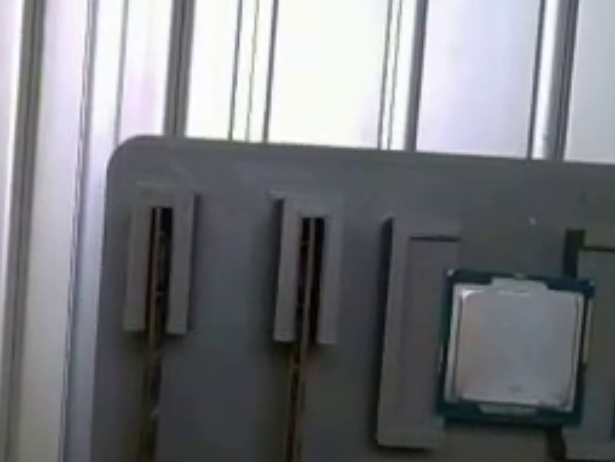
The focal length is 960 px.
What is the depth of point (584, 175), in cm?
24.2
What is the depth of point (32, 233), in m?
0.258
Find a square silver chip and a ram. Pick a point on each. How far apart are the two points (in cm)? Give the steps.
Square silver chip: pixel (512, 347), depth ≈ 23.4 cm
Ram: pixel (291, 424), depth ≈ 24.8 cm
Difference in the image plane ≈ 5.6 cm
Depth difference = 24.8 − 23.4 = 1.4 cm
Straight-line distance = √(difference in the image plane² + depth difference²) = √(5.6² + 1.4²) = 5.8 cm
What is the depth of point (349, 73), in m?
0.251
